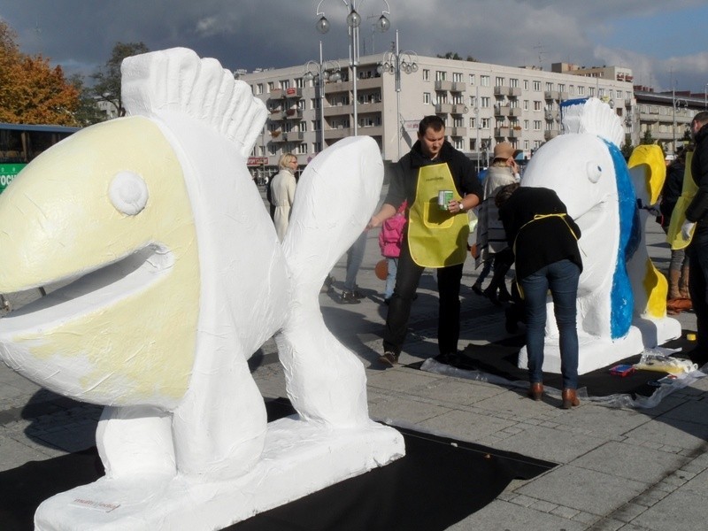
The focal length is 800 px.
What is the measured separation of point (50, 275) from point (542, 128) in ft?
243

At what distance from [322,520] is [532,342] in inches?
86.7

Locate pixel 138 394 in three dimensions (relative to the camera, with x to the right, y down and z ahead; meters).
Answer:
(-0.84, 0.50, 3.12)

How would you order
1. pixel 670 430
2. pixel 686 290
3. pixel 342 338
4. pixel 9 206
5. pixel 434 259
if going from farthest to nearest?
pixel 686 290
pixel 342 338
pixel 434 259
pixel 670 430
pixel 9 206

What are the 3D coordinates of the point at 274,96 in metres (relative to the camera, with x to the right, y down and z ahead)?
(-6.28, -13.36, 63.50)

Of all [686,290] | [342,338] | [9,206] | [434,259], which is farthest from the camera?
[686,290]

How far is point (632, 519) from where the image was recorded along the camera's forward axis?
3369 millimetres

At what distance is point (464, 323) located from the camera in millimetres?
7902

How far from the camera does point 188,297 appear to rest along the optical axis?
320 cm

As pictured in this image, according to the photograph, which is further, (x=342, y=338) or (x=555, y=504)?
(x=342, y=338)

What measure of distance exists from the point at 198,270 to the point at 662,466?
2478 millimetres

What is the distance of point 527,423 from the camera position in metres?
4.75

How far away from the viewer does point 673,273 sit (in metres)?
8.72

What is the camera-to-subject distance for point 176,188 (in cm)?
317

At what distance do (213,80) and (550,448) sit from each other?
2.58 metres

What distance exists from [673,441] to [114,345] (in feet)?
9.90

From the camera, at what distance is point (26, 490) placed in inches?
151

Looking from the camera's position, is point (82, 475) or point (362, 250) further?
point (362, 250)

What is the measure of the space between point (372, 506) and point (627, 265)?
13.1 ft

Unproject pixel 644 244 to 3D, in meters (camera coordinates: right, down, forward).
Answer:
(2.47, -0.18, 6.80)

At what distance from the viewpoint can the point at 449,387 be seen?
5.60 meters

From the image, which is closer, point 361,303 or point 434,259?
point 434,259

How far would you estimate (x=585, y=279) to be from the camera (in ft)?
19.2
